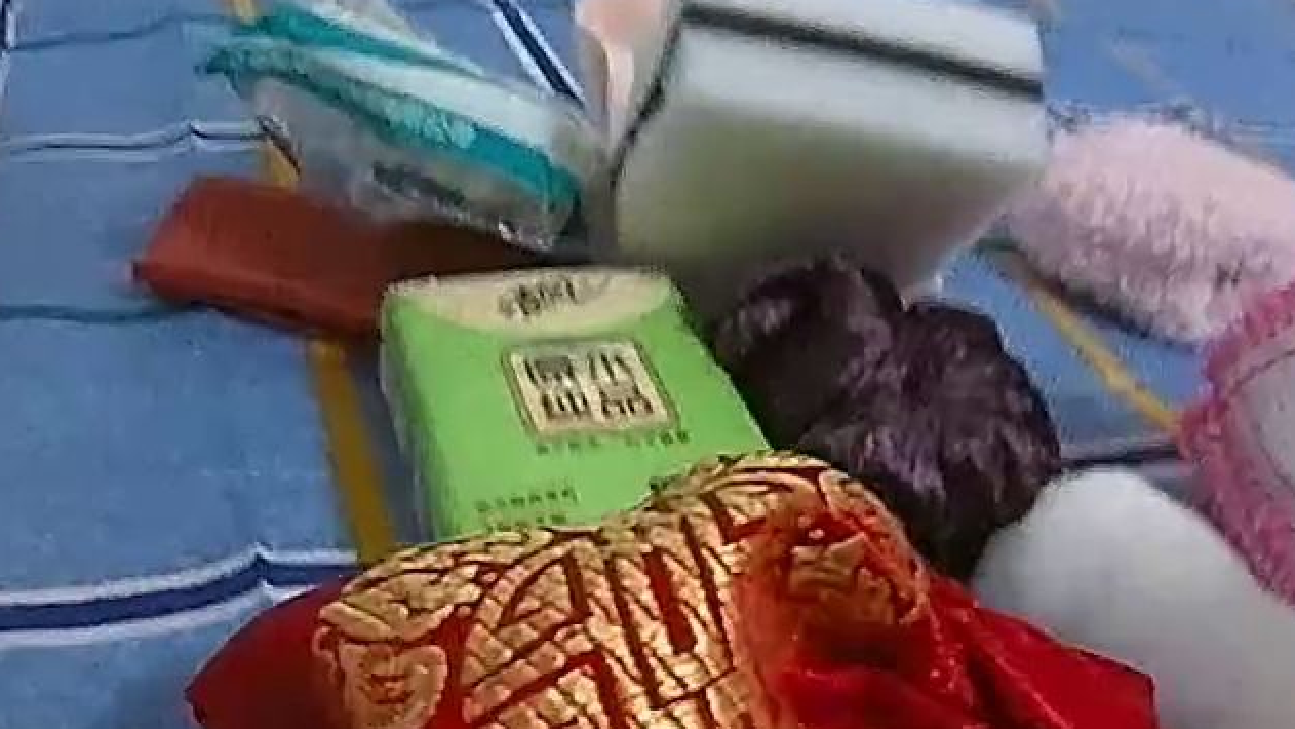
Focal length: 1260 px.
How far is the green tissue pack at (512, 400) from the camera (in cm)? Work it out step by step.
Actual size ≈ 4.4 cm
Opposite edges: (394, 413), (725, 378)
Size in pixels = √((725 - 394)² + (413 - 378)²) = 333 px
Distance = focal length · actual size / size in pixels = 1260 · 4.4 / 333 = 16.6 cm
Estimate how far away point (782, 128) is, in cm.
16.2
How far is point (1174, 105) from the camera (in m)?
0.370
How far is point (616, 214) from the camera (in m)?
0.180
